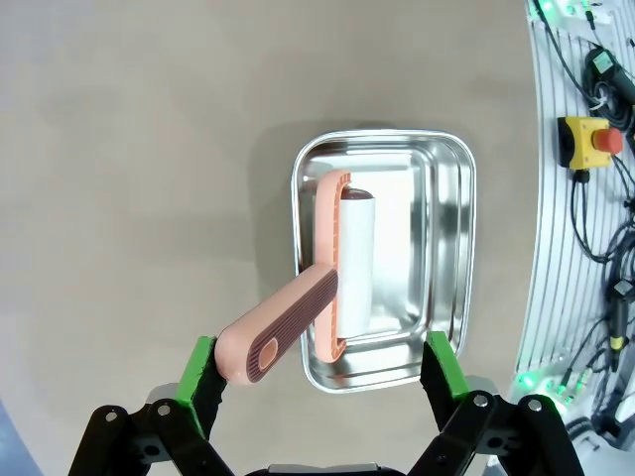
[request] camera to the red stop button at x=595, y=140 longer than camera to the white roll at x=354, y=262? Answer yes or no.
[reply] yes
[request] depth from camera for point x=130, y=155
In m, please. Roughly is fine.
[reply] Depth: 0.24 metres.
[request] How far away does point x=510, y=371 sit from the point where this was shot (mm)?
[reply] Somewhere near 354 millimetres.
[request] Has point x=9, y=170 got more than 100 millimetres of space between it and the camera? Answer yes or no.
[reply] yes
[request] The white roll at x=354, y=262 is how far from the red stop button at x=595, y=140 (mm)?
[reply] Looks like 437 millimetres.
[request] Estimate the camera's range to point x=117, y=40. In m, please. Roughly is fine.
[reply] That's 0.22 metres.
